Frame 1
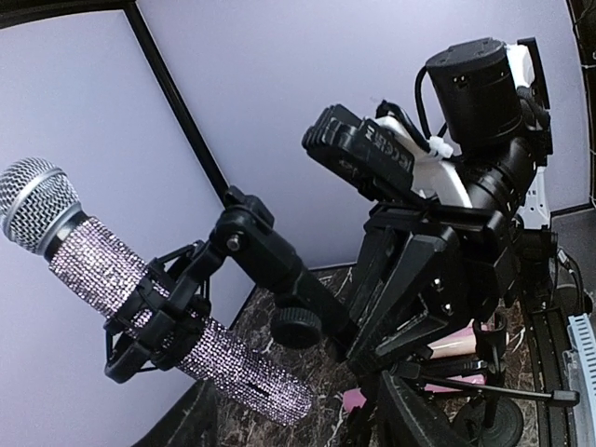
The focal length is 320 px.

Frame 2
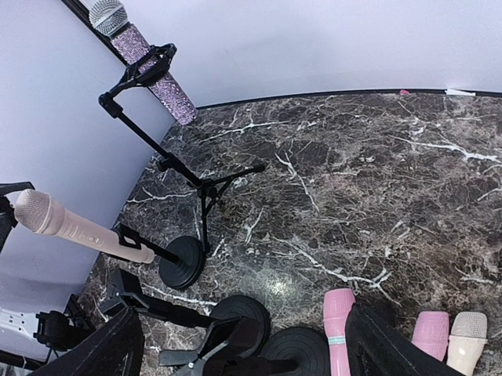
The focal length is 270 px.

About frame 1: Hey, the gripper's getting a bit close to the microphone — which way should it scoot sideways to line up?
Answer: left
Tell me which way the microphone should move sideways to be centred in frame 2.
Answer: right
